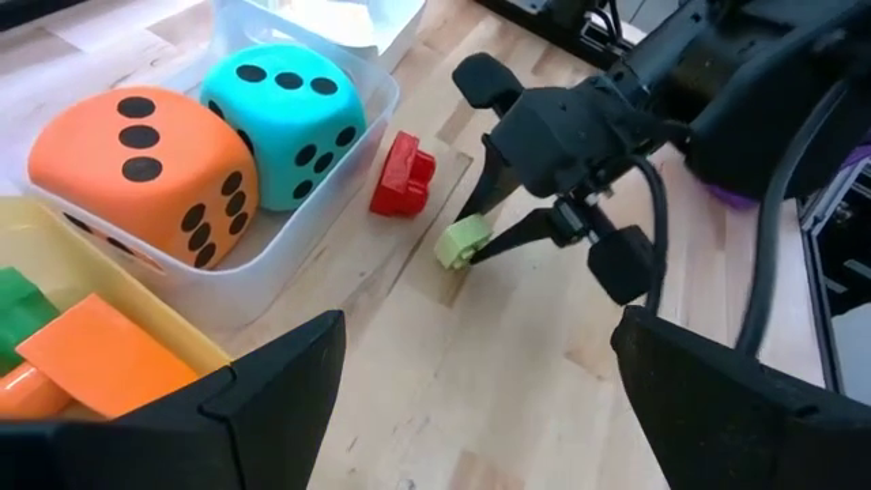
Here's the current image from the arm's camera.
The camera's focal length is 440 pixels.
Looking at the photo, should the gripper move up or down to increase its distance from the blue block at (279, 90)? Down
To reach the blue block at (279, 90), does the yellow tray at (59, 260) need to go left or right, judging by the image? Right
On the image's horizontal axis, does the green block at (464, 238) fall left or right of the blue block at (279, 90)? Right
